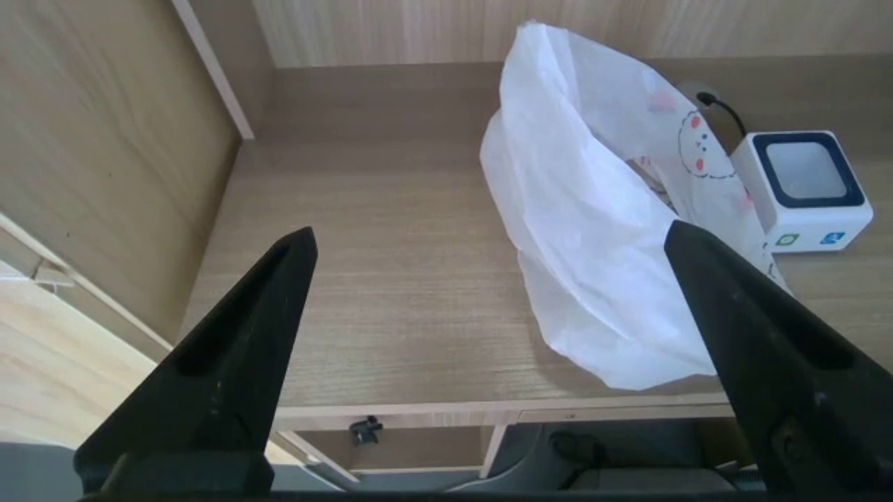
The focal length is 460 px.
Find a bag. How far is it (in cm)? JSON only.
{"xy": [621, 286], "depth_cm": 35.3}
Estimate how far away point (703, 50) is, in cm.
63.5
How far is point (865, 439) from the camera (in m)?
0.067
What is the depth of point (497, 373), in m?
0.398
